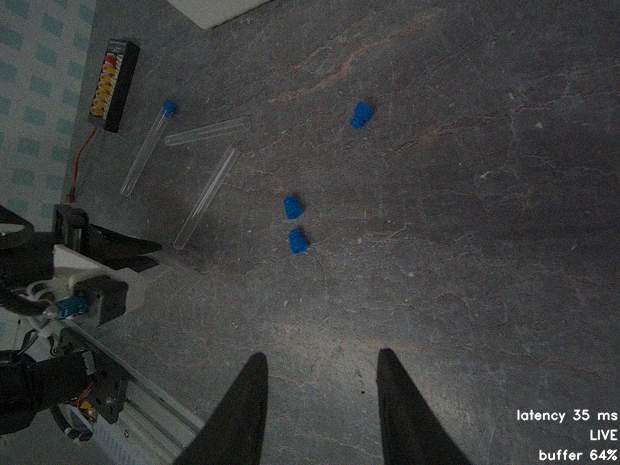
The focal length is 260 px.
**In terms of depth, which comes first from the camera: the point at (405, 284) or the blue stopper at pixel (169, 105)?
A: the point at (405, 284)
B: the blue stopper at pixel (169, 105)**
A

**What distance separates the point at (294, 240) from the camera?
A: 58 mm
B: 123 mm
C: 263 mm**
C

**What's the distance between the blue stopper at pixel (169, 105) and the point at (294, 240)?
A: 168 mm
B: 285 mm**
B

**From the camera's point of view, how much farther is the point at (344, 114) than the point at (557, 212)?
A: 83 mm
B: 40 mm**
A

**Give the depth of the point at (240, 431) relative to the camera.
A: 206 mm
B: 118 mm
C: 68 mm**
C

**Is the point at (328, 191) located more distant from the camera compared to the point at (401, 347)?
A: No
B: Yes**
B

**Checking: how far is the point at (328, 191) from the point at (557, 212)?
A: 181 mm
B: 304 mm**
A

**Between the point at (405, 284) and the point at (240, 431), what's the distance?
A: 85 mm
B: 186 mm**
B

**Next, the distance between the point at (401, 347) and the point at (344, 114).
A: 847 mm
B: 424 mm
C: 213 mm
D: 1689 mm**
C

